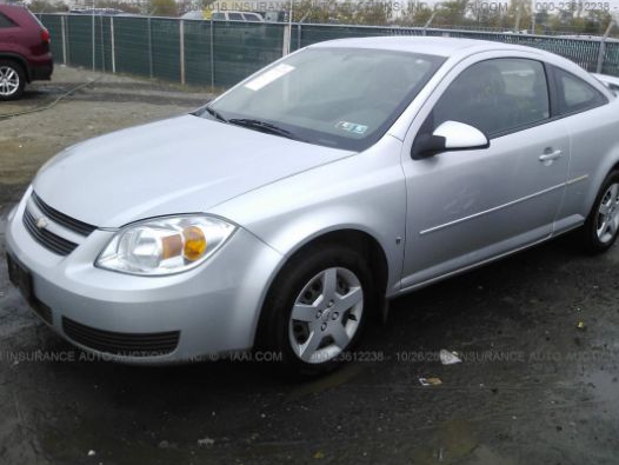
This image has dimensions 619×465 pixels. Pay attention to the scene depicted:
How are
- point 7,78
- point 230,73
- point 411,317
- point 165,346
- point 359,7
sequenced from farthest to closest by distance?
point 359,7 > point 230,73 > point 7,78 > point 411,317 > point 165,346

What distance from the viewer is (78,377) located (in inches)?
126

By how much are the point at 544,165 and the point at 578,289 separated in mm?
964

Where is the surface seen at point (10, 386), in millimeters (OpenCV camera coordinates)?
(-1381, 711, 3103)

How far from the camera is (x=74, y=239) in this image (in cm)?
287

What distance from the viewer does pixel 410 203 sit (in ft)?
11.0

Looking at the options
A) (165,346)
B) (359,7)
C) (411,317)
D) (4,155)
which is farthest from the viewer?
(359,7)

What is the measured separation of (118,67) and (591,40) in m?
12.9

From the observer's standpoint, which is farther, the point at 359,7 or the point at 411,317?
the point at 359,7

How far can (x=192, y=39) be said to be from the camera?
15191 millimetres

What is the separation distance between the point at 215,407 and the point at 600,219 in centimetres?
333

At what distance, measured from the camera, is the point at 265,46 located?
13.4 meters

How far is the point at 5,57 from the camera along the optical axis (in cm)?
1101

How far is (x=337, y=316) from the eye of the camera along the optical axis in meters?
3.23

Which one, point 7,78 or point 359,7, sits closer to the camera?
point 7,78

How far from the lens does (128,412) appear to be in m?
2.95

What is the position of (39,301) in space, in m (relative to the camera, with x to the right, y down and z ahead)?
(-1.19, 0.30, 2.94)

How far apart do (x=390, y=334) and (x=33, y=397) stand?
6.13 feet

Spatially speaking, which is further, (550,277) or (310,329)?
(550,277)

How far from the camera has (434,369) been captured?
136 inches

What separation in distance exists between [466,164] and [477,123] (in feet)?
1.11

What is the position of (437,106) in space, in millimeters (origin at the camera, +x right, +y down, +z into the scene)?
(683, -674, 3582)

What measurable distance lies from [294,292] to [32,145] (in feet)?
20.6
